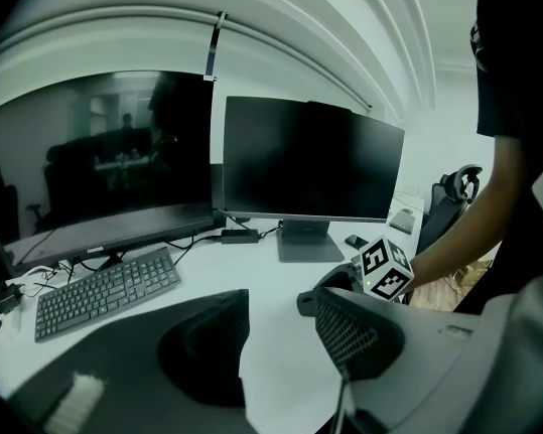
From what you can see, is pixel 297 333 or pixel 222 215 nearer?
pixel 297 333

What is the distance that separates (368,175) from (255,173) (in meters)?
0.333

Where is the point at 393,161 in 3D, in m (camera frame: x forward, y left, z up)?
(0.378, -0.381, 0.176)

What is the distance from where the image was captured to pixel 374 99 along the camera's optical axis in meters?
1.142

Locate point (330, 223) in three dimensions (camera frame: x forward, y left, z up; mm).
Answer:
(691, -283, -30)

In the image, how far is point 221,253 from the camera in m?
0.462

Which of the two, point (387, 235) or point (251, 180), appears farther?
point (387, 235)

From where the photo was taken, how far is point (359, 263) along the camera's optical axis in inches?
9.77

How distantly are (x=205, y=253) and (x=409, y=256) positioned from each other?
75.8 centimetres

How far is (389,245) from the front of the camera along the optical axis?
20.0cm

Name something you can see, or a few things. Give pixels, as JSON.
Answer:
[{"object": "pale wall", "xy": [446, 108]}]

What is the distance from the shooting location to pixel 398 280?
7.04 inches

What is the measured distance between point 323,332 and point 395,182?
20.88 inches

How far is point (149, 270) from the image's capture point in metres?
0.311

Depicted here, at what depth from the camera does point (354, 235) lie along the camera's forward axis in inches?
22.80

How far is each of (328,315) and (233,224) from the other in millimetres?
546

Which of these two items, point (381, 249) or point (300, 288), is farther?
point (300, 288)

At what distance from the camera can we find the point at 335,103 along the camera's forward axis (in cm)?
106.1
